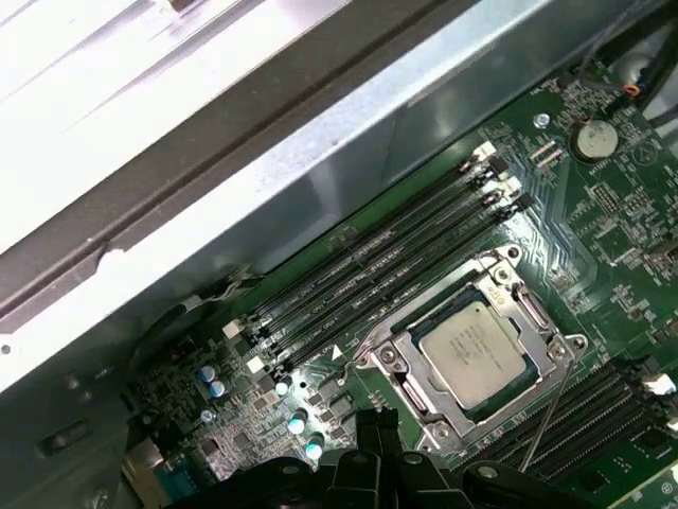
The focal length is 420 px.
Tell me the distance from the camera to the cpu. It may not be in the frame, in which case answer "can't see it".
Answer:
0.20 meters
